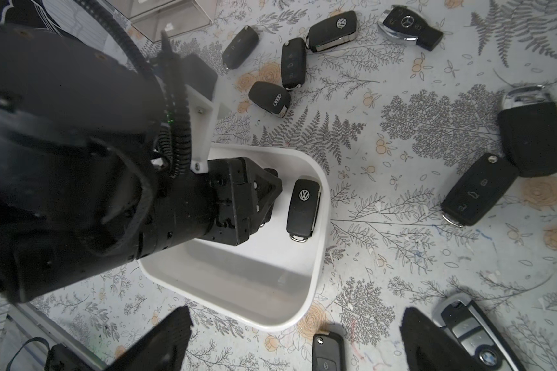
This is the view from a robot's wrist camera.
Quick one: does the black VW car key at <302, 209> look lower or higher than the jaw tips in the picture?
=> Higher
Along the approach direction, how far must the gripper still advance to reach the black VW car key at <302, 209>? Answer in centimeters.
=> 16.0 cm
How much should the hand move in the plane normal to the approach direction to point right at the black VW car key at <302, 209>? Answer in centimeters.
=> Right: 0.7 cm, down: 4.0 cm
